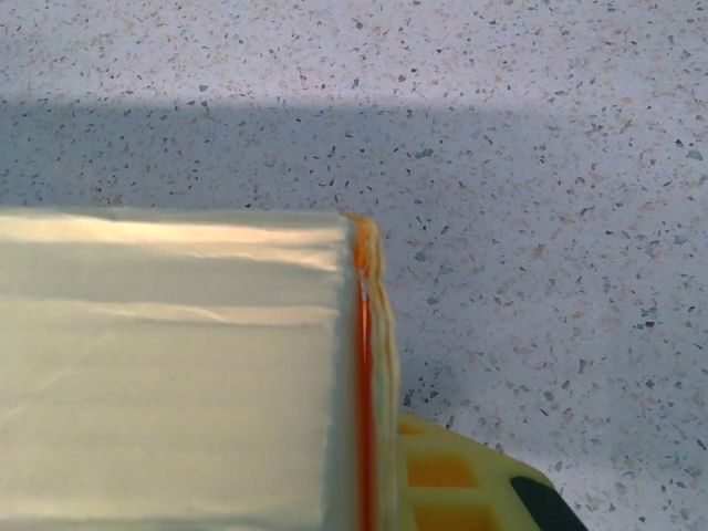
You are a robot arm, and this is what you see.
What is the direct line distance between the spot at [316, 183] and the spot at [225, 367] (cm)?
8.2 cm

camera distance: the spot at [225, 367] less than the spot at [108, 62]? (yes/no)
yes

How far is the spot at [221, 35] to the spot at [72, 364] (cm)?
16.2 cm

